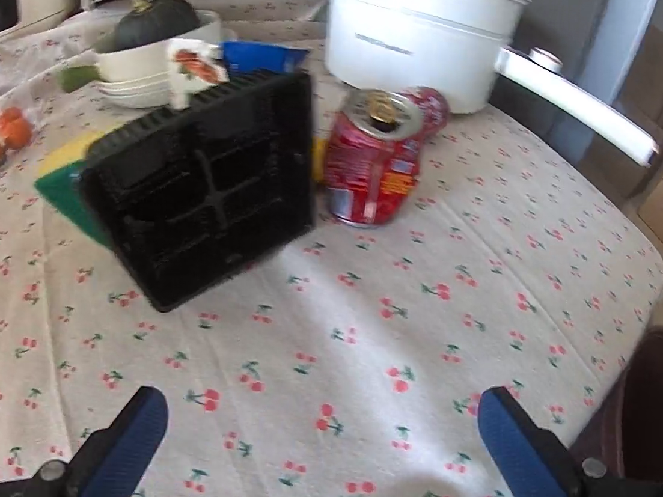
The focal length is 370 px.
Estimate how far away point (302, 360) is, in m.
0.20
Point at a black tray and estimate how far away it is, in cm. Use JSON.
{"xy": [208, 186], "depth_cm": 17.2}
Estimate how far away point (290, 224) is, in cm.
22.5
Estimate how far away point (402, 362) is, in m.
0.19
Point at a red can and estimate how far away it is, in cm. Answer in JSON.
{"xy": [372, 167], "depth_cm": 21.9}
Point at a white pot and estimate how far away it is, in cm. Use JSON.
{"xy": [409, 21], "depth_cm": 28.6}
